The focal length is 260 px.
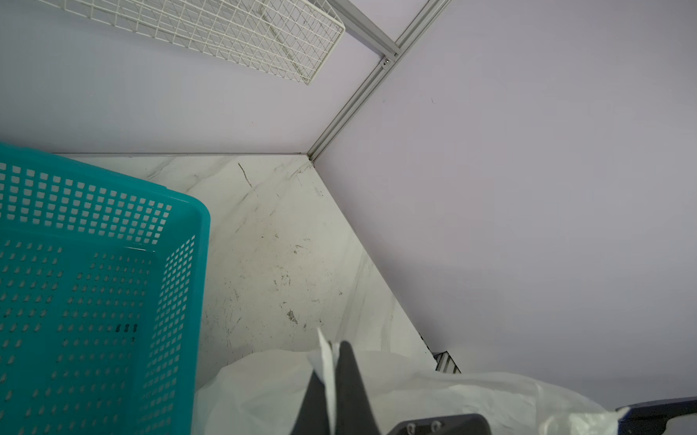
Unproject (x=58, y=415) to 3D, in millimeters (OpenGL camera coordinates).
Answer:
(-300, -192, -265)

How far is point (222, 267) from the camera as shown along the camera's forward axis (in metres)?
0.473

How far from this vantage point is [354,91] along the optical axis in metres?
0.775

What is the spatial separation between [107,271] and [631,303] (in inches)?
37.57

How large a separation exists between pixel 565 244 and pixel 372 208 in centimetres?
48.4

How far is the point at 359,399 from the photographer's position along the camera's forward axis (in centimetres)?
6.9

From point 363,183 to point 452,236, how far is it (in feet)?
0.998

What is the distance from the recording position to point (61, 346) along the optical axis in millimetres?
289

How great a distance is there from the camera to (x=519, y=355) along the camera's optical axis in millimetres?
710

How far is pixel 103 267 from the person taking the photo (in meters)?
0.350

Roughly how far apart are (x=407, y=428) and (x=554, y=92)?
68.2 centimetres

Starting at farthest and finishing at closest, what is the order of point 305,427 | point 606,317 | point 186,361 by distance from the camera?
point 606,317 > point 186,361 > point 305,427

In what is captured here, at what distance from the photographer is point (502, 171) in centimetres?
65.0

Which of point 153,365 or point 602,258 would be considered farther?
point 602,258

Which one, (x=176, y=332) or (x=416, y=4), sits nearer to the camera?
(x=176, y=332)

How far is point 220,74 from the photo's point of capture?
46.2 cm

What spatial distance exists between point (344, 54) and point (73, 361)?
0.682m

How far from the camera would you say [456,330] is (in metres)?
0.783

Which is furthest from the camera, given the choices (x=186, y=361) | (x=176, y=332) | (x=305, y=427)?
(x=176, y=332)

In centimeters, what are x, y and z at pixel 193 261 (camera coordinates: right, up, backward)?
(-20.6, -5.4, -34.2)

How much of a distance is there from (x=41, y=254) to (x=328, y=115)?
672mm

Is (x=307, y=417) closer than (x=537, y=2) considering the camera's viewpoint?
Yes

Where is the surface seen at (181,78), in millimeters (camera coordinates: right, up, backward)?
(-280, 218, -422)
